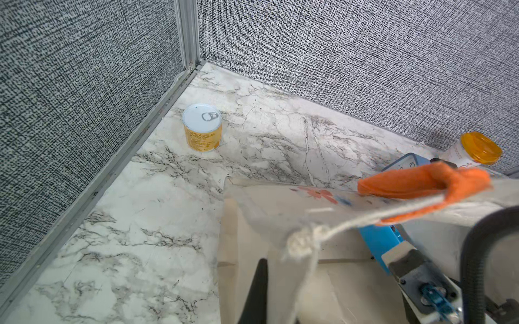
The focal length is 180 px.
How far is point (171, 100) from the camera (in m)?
0.45
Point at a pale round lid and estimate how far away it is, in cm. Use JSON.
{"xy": [200, 116], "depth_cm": 36.1}
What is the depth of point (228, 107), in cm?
47.4
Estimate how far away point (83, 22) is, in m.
0.27
